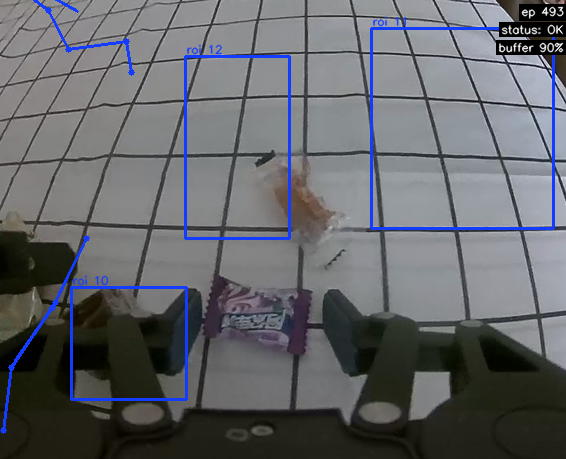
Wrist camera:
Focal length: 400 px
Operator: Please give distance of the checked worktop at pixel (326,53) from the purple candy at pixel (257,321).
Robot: The vector from the checked worktop at pixel (326,53) to the purple candy at pixel (257,321) has a length of 18.9 cm.
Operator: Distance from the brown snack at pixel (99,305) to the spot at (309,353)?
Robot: The spot at (309,353) and the brown snack at pixel (99,305) sit about 8.8 cm from each other.
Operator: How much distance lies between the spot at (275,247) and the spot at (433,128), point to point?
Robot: The distance of the spot at (275,247) from the spot at (433,128) is about 11.8 cm.
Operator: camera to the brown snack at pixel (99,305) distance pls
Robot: The estimated depth of the brown snack at pixel (99,305) from the camera is 15.0 cm.
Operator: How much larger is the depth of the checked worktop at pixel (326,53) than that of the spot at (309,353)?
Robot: Along the optical axis, the checked worktop at pixel (326,53) is offset behind the spot at (309,353) by 9.7 cm.
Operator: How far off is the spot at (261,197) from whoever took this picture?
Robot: The range from the camera to the spot at (261,197) is 20.1 cm.
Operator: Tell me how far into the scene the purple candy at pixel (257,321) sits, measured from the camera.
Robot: Looking through the camera, the purple candy at pixel (257,321) is about 16.2 cm away.
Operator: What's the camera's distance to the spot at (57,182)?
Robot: The scene depth at the spot at (57,182) is 21.6 cm.
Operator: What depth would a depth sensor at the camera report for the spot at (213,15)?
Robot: The spot at (213,15) lies at roughly 29.5 cm from the camera.
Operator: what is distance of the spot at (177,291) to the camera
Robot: Judging by eye, the spot at (177,291) is 17.8 cm from the camera.
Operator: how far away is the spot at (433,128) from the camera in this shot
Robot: The spot at (433,128) sits 21.8 cm from the camera.
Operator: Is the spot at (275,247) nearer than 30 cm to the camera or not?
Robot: yes
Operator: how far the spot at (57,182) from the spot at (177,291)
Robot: The spot at (57,182) and the spot at (177,291) are 11.2 cm apart.
